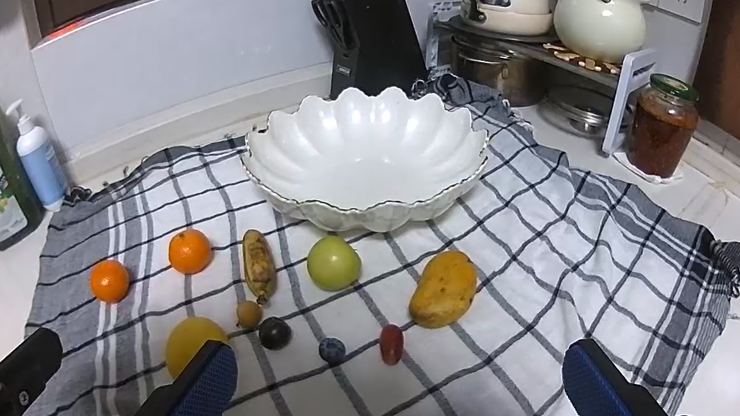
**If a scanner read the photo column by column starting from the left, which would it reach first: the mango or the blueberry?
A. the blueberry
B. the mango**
A.

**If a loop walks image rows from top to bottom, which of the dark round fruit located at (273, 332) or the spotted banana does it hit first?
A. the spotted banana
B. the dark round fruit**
A.

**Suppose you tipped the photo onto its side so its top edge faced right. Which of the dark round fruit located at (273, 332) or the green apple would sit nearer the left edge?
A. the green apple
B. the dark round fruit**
B.

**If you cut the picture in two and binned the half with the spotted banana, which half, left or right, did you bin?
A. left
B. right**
A.

